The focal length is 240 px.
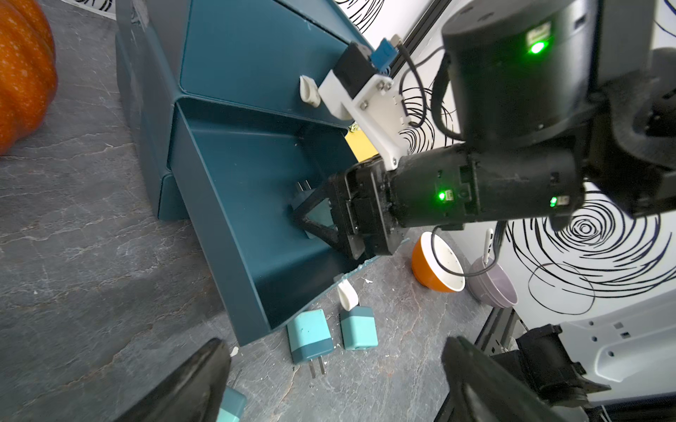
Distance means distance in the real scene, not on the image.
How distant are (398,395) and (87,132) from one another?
47.2cm

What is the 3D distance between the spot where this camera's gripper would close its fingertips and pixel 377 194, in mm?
97

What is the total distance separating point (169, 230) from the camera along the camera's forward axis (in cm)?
25.5

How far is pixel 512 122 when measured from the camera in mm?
111

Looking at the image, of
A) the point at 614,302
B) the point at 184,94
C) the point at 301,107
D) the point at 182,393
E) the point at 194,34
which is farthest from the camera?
the point at 614,302

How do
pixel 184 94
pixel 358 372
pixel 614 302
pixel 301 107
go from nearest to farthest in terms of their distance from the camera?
pixel 184 94, pixel 301 107, pixel 358 372, pixel 614 302

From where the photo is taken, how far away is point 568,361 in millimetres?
319

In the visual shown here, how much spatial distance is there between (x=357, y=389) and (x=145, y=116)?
346 millimetres

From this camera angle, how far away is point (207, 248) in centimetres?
17.3

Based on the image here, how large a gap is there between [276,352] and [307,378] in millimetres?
43

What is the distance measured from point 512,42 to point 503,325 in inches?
25.73

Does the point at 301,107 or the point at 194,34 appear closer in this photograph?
the point at 194,34

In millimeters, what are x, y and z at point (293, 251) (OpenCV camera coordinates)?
(-43, 37, 242)

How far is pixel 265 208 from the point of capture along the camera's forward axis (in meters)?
0.24

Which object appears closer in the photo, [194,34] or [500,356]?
[194,34]

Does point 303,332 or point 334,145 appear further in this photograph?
point 334,145

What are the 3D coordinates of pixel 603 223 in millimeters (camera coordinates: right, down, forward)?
(594, 19, 522)

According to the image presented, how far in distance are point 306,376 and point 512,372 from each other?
13.73 inches

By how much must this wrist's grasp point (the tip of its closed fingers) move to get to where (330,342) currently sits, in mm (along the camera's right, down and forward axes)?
(-6, 83, 166)

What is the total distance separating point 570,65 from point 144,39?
26.1cm

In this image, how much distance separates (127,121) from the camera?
0.29 metres

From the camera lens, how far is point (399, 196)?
0.582 ft

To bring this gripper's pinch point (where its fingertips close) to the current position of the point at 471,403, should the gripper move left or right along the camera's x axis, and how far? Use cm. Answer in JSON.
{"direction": "right", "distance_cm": 4.6}

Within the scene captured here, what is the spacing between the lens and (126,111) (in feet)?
0.91

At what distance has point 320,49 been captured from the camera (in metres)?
0.19

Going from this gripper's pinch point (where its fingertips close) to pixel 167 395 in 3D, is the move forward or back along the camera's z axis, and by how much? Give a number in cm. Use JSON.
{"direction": "back", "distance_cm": 3.1}

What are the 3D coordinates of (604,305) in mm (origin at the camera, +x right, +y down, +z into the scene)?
(612, 194, 535)
